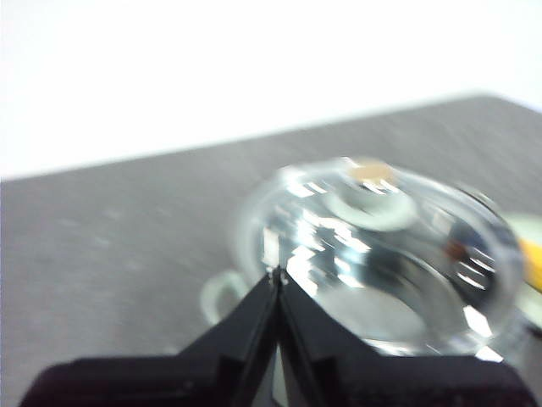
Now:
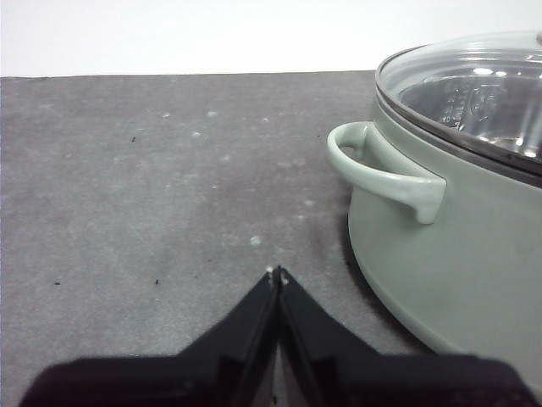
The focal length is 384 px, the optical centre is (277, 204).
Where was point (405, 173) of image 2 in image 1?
hidden
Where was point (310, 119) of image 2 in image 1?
[203, 204]
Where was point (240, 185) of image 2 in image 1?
[149, 294]
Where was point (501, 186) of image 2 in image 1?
hidden
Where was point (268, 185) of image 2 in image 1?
[173, 288]
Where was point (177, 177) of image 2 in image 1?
[90, 298]
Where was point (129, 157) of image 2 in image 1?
[41, 283]
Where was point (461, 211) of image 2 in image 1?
hidden
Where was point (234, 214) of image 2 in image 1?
[146, 327]
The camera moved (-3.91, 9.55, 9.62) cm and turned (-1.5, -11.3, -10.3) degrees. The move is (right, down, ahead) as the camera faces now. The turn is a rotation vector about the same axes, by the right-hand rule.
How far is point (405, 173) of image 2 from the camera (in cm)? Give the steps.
In image 1: hidden, so can't triangulate
Estimated depth ~ 18.9 cm
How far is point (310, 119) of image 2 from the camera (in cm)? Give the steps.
In image 1: (203, 204)
Lens distortion: small
Corrected for the turn = (203, 204) rotated by (1.5, 11.3, 10.3) degrees = (281, 188)
Disparity in y = 188 - 119 = 69 px
Pixels from centre = 188 - 204 = -16 px
Depth = (focal length * move down - pixels from centre * move ahead) / disparity = (384 * 9.55 - (-16) * 9.62) / 69 = (3667.2 - (-153.92)) / 69 = 3821.12 / 69 = 55.4 cm
